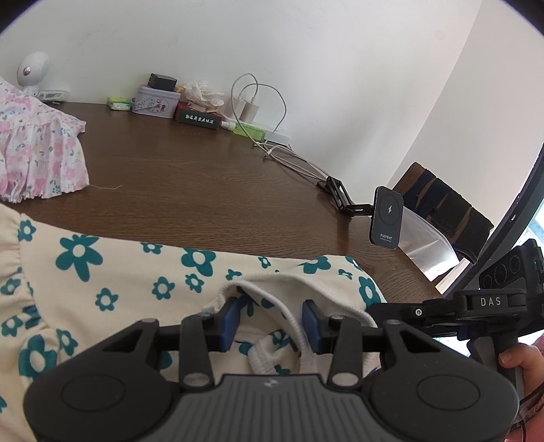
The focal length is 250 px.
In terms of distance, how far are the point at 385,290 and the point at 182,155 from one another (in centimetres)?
35.4

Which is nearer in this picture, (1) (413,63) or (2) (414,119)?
(1) (413,63)

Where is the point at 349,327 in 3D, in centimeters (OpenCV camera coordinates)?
(3.1, 3.2, 9.4)

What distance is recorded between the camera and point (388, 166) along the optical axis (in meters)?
1.117

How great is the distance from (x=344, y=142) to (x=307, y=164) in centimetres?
35.9

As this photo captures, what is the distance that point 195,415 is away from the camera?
44mm

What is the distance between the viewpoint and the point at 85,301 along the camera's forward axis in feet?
0.345

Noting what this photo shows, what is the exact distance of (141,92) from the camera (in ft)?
1.403

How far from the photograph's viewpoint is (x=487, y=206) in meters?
0.825

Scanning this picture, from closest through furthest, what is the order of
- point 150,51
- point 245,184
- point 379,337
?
point 379,337
point 245,184
point 150,51

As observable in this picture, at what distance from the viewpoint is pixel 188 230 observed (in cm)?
23.0

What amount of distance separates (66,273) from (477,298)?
0.259 metres

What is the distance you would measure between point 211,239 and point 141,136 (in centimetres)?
27.3

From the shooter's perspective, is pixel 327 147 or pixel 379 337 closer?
pixel 379 337

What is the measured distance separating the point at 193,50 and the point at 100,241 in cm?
59.5

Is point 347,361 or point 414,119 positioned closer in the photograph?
point 347,361

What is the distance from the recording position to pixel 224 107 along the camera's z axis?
0.603 meters

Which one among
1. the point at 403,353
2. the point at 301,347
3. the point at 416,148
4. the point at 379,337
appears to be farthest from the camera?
the point at 416,148

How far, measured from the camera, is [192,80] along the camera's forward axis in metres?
0.523

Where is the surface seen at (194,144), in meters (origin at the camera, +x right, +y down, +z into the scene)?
(-0.140, -0.187, 0.422)

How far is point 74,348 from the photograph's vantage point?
0.288 feet

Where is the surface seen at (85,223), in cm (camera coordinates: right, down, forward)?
(-16.0, -2.0, 17.4)

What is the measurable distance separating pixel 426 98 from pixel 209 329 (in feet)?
4.370
